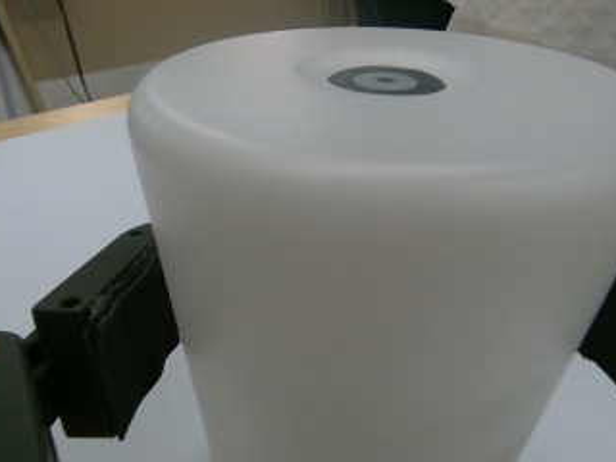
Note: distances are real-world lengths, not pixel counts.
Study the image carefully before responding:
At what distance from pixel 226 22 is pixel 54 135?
4.856 ft

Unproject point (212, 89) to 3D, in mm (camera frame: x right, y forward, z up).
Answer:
(-13, 58, 19)

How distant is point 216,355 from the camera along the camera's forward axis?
0.207ft

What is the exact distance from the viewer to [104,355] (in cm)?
6.7

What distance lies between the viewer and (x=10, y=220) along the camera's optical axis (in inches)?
9.33

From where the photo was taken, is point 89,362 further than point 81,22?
No

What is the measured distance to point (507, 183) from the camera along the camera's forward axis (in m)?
0.044

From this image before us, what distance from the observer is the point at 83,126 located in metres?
0.326

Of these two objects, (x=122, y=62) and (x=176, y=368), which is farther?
(x=122, y=62)

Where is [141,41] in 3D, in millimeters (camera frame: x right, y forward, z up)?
(-575, 1461, 657)

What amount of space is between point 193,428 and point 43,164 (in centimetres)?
22.2

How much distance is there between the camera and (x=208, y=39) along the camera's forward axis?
159.5cm

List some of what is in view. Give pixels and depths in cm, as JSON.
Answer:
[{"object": "cup", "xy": [397, 241], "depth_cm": 4.4}]

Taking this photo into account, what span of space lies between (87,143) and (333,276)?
312mm

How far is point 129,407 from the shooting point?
7.4 centimetres

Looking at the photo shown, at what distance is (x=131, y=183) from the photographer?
26.5 centimetres

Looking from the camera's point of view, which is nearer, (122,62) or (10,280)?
(10,280)
